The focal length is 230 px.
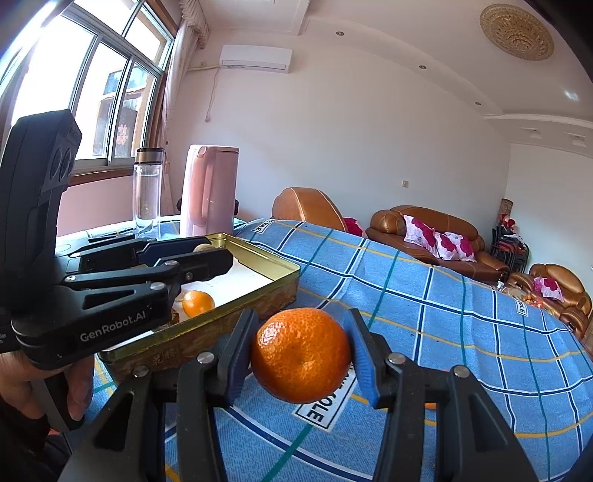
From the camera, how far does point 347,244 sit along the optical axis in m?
0.47

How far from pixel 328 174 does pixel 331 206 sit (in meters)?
1.23

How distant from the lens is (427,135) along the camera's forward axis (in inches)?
95.78

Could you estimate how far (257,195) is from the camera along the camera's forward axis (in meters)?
2.49

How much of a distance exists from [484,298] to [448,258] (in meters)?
2.28

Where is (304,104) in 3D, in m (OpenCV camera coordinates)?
(0.055, -1.709, 2.163)

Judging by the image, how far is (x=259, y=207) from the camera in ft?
8.34

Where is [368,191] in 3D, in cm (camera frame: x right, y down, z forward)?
(85.8, -78.9, 263.3)

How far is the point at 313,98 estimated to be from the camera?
84.54 inches

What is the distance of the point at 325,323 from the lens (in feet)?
0.32

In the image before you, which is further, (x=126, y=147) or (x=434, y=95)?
(x=434, y=95)

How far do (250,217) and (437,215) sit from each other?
2.42 metres

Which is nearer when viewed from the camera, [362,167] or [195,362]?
[195,362]

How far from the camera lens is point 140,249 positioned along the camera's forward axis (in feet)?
0.45

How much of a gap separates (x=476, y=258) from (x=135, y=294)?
351.9 cm

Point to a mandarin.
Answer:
(302, 356)

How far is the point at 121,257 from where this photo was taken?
4.97 inches

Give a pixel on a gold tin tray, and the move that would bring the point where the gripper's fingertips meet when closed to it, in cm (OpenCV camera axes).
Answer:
[259,256], offset (-6.8, -3.5, 25.4)

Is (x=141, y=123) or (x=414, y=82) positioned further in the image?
(x=414, y=82)
